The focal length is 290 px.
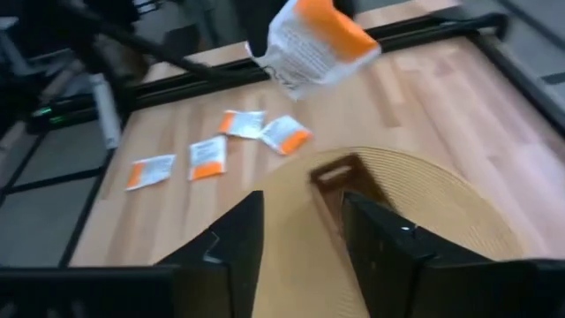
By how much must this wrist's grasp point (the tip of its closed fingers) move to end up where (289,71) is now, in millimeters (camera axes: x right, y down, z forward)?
(-5, -78, 92)

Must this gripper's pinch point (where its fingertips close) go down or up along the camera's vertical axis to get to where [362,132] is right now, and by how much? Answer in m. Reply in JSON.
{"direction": "up", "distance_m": 0.057}

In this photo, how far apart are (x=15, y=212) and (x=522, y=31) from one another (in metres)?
3.364

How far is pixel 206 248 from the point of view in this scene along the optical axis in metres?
0.064

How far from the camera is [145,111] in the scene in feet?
2.128

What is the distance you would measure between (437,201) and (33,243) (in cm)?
203.5

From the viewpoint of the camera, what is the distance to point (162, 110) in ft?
2.081

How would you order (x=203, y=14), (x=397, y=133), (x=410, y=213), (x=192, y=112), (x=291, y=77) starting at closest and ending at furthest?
(x=291, y=77), (x=410, y=213), (x=397, y=133), (x=192, y=112), (x=203, y=14)

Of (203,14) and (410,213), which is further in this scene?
(203,14)

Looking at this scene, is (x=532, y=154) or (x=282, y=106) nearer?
(x=532, y=154)

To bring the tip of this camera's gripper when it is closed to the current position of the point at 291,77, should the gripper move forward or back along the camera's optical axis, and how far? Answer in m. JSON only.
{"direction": "forward", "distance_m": 0.099}

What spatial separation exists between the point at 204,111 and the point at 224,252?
565 mm

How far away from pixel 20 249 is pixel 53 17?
1690 millimetres

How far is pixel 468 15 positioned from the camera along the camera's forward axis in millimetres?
555

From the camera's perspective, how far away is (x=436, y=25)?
0.579 meters

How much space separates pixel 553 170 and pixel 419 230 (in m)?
0.418

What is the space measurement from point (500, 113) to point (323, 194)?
29.8cm

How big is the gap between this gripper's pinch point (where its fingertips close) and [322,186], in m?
0.276

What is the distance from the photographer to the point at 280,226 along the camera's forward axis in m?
0.394

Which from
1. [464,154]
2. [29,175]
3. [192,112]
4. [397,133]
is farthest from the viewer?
[29,175]

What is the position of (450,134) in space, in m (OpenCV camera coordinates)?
(0.253, -0.032, 0.424)

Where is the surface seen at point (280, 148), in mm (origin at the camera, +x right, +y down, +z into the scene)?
(-1, -12, 479)

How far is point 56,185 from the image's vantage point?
1.856 m

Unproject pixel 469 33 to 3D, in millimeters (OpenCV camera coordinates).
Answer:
(362, -236, 546)

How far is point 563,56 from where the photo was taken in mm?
1568

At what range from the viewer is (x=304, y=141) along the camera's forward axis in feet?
1.576

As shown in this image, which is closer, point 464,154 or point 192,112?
point 464,154
